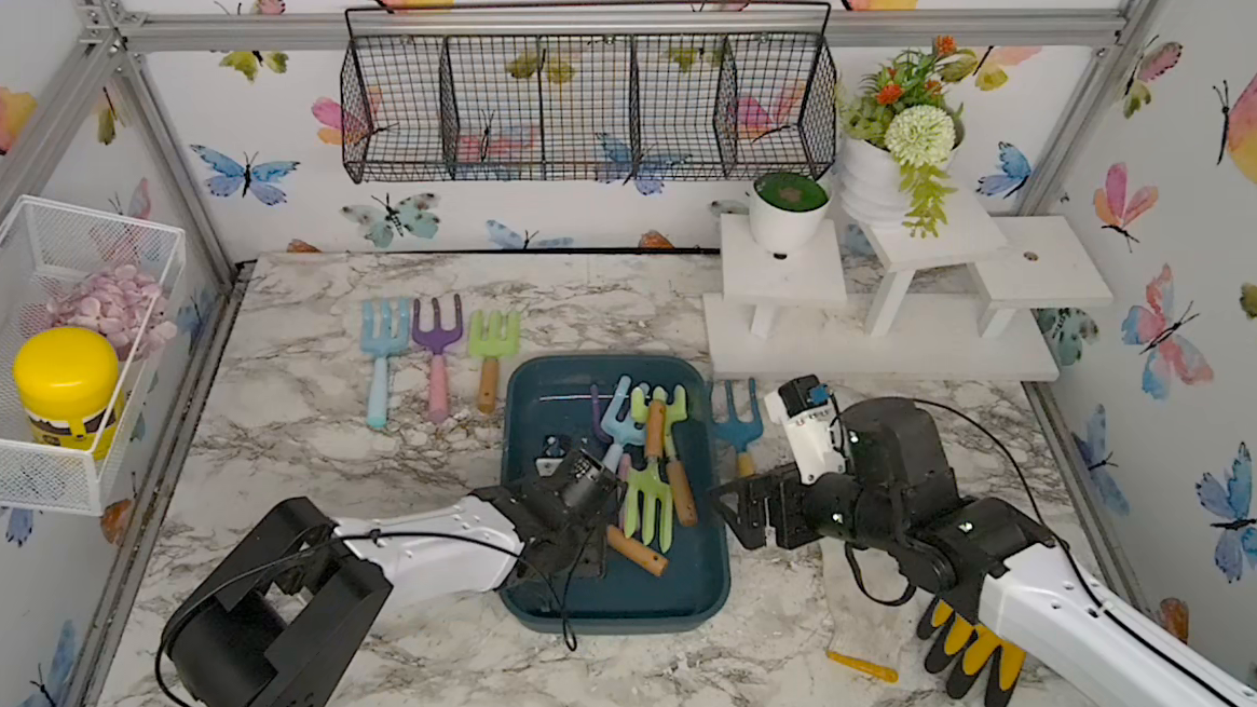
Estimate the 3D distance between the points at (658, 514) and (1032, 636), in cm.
46.9
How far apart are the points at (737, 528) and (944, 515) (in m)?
0.183
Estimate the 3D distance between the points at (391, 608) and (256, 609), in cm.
8.8
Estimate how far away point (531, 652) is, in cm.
87.5
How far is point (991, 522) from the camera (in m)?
0.587
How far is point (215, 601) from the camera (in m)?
0.491
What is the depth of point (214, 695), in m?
0.468
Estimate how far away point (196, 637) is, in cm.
48.5
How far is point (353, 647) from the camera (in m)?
0.491
